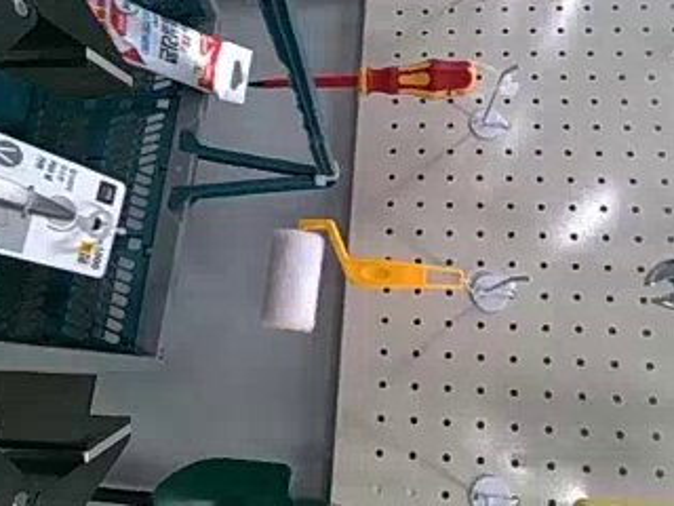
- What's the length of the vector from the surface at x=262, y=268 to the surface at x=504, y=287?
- 24.4 cm
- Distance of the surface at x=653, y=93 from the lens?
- 44.6 cm
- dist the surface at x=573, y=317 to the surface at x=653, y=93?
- 24.7 cm
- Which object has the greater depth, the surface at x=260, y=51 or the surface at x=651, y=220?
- The surface at x=260, y=51
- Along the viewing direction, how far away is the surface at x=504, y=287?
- 41.4 cm
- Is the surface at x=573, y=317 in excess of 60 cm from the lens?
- No
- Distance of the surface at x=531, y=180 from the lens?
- 43.9 cm
